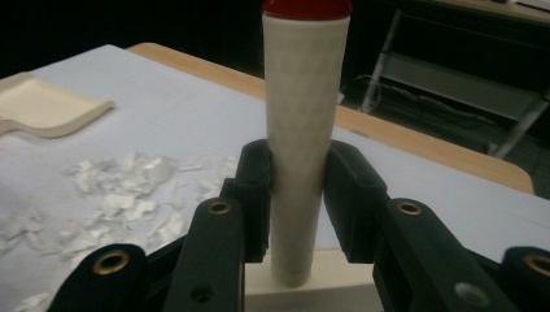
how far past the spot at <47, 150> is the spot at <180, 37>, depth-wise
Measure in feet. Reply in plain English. Just about 3.2 ft.
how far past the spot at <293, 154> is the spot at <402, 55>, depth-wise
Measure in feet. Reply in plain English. Just about 4.5 ft.
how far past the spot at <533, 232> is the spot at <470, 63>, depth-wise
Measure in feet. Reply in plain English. Just about 3.4 ft.
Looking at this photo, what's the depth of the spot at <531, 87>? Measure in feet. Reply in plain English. Maybe 4.3 ft.
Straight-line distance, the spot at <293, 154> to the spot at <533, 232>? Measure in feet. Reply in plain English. My estimate is 1.2 ft.
